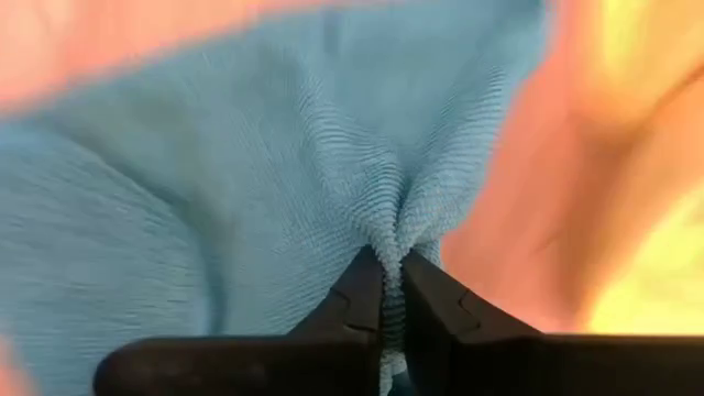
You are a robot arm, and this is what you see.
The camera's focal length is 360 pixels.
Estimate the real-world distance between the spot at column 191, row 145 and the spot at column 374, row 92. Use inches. 2.6 in
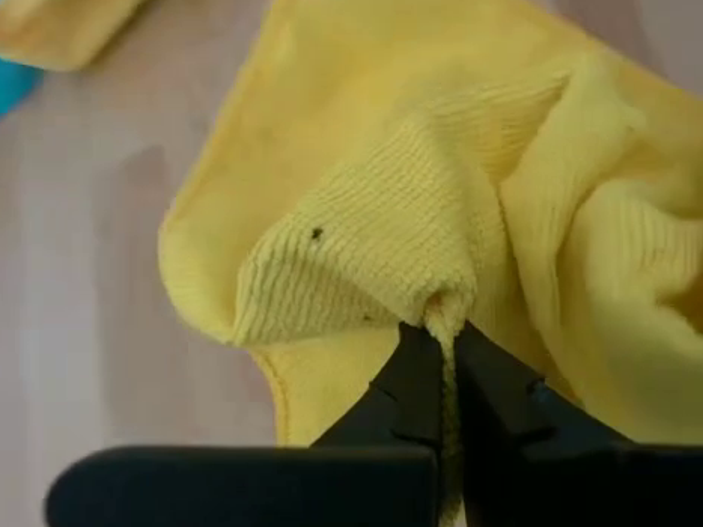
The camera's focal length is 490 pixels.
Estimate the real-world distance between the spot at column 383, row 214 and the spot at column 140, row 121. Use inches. 8.1 in
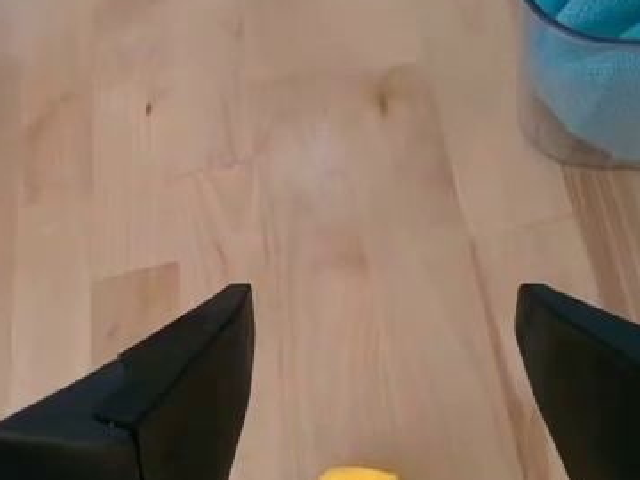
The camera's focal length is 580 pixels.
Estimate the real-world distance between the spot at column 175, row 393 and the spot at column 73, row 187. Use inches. 11.0 in
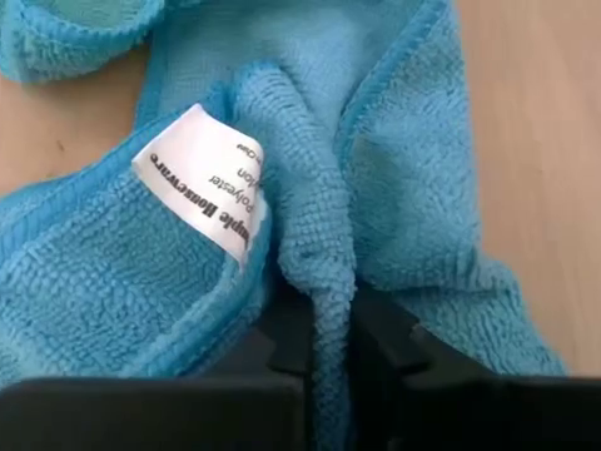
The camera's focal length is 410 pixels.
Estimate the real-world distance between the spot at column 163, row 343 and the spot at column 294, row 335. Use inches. 1.3 in
